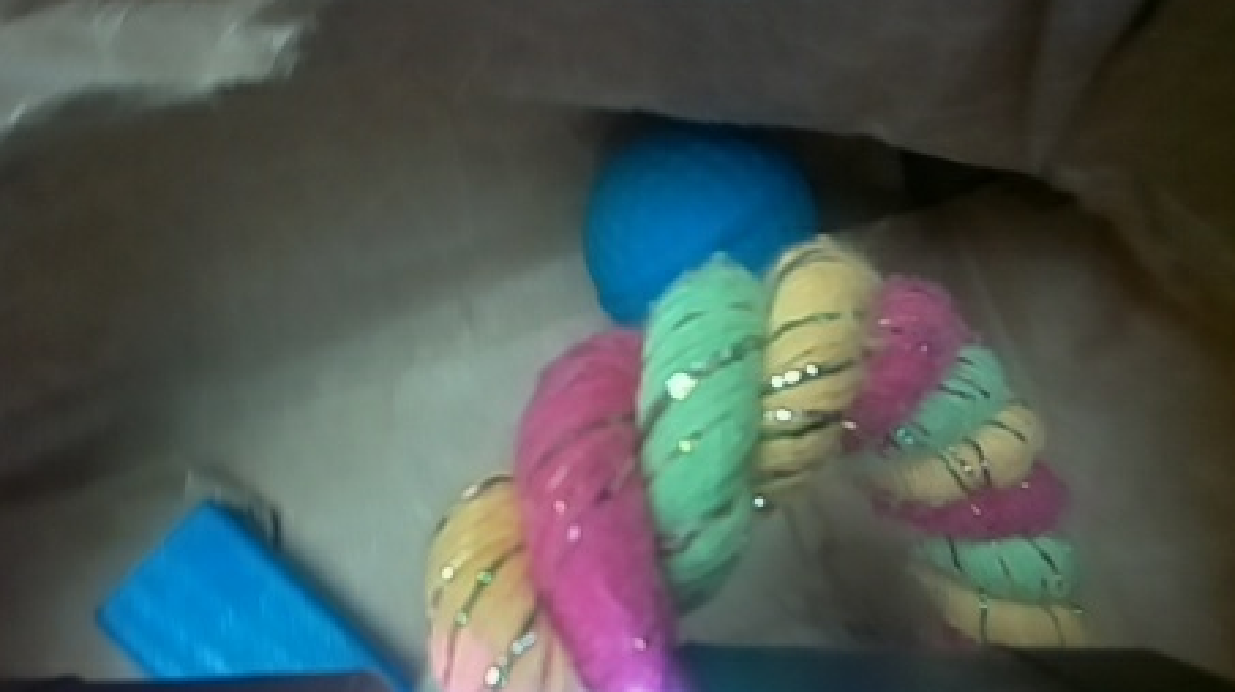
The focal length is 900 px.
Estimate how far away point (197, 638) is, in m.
0.157
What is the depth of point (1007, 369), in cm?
16.8
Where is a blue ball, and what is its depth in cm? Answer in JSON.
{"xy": [688, 194], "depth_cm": 14.6}
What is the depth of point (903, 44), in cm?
9.7
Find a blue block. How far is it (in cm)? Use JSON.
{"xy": [211, 606], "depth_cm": 15.9}
